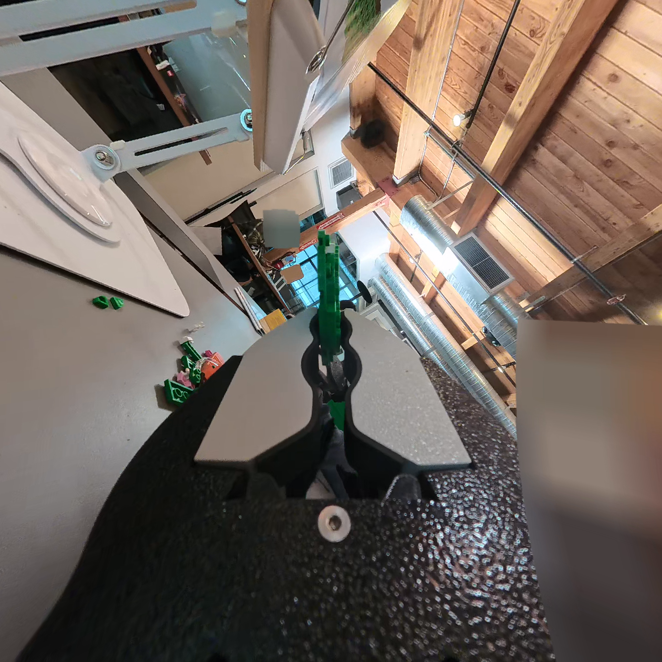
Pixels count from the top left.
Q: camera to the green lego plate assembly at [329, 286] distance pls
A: 11 centimeters
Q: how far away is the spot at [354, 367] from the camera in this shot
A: 10 centimeters
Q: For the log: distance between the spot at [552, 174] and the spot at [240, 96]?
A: 353 centimeters
